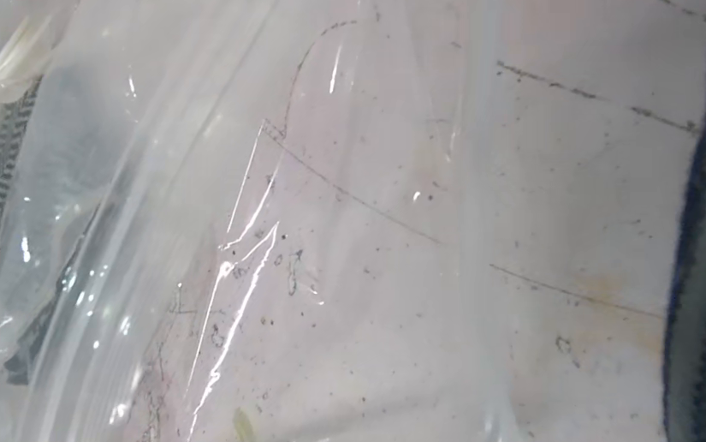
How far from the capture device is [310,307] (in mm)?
279

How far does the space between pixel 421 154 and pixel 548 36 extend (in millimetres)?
60

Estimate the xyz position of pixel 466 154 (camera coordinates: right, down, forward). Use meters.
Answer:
(0.041, -0.024, 0.242)

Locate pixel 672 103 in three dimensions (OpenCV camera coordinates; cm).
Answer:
(9.2, -3.3, 20.3)

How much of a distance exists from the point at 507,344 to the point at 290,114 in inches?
5.98

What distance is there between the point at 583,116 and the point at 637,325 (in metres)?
0.065

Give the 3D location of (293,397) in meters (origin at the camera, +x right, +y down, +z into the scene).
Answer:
(-0.031, 0.079, 0.278)

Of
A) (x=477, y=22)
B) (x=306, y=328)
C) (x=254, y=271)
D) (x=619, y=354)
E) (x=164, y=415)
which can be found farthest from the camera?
(x=164, y=415)

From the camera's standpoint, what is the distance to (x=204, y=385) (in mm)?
319

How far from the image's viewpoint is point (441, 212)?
244 mm

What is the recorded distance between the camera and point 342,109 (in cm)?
28.3

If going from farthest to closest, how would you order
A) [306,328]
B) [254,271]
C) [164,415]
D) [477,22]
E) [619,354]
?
[164,415], [254,271], [306,328], [477,22], [619,354]

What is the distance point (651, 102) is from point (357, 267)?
0.119m

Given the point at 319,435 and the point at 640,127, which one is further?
the point at 319,435

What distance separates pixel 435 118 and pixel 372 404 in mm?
114

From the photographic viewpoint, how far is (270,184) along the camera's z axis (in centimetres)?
30.8

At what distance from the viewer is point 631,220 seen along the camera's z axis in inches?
8.06

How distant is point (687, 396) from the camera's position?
0.443ft

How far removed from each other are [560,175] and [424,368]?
8.3cm

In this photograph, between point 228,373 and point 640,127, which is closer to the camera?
point 640,127

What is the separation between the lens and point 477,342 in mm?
228

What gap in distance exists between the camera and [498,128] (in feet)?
0.772

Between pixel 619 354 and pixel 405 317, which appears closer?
pixel 619 354
